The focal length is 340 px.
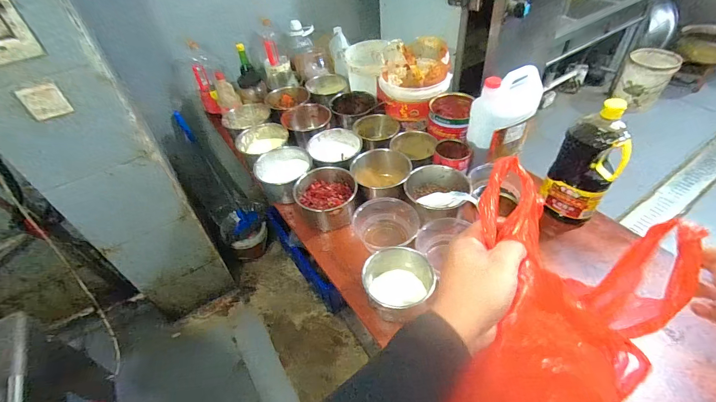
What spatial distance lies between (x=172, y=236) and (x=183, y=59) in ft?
2.40

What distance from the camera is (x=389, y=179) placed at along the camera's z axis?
1.07 m

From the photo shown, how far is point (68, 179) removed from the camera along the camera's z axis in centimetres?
106.2

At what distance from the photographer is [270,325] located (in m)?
1.65

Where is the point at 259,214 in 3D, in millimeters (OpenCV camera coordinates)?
(-538, 72, 1849)

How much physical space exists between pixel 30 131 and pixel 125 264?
0.61m

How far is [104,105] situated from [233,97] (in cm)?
41.0

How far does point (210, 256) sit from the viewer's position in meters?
1.56

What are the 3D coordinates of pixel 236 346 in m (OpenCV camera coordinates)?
(-0.575, 0.694, 1.607)

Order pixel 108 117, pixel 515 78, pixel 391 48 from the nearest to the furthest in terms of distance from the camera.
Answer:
1. pixel 515 78
2. pixel 108 117
3. pixel 391 48

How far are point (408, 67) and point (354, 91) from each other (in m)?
0.24

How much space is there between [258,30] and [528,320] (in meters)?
1.53

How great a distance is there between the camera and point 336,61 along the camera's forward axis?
1.44 m

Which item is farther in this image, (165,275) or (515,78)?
(165,275)

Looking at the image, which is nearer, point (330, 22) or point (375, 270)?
point (375, 270)

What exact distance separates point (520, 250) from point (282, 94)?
1.26 m

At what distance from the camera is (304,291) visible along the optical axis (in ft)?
6.01

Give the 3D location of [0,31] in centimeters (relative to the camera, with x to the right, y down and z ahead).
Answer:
(-86.2, -41.1, 81.7)

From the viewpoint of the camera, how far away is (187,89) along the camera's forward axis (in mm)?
1467

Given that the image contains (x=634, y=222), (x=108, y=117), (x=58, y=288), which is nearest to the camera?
(x=108, y=117)

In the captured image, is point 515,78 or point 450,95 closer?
point 515,78

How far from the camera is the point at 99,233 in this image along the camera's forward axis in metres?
1.24

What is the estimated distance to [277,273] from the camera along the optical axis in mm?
1865
